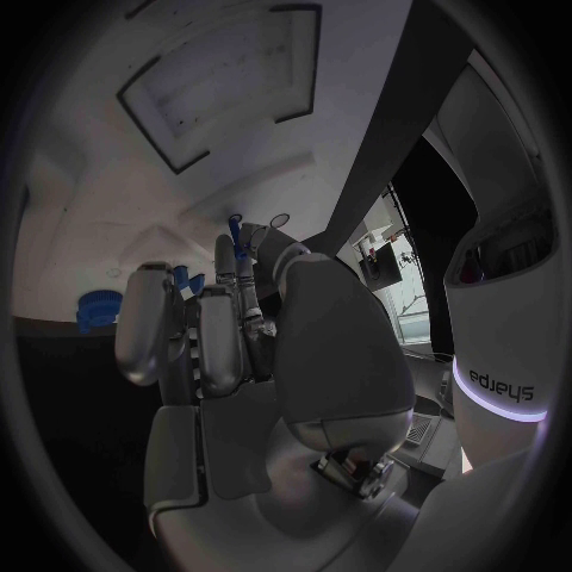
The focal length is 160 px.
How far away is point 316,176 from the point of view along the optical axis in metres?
0.132

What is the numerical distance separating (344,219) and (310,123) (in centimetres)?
21.0

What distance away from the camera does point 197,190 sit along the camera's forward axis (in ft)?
0.300

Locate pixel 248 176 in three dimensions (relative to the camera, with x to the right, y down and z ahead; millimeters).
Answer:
(-24, -61, 101)

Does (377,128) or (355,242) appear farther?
(355,242)

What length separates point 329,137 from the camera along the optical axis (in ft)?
0.314

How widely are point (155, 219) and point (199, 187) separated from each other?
3.9cm

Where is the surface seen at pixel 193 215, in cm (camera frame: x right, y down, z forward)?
(-6.6, -4.2, 10.5)

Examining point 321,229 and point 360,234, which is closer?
point 321,229

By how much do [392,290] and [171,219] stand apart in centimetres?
406.3

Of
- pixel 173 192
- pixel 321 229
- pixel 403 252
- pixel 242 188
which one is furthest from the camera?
pixel 403 252

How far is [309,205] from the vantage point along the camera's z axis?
0.168 meters

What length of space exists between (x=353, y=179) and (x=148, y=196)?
193 mm

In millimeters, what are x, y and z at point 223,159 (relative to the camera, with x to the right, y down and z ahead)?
(-35, -61, 81)

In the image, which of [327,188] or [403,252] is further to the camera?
[403,252]

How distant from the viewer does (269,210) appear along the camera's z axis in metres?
0.141

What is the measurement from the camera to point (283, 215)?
0.157m

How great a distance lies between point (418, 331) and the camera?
2.847 meters

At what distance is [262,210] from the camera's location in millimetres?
136

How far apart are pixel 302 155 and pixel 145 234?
5.00 inches

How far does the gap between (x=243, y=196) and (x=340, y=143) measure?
83 mm

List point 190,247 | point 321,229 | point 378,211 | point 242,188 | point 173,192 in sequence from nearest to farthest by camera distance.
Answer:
point 173,192 < point 242,188 < point 190,247 < point 321,229 < point 378,211

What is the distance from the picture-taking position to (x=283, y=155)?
0.098 metres
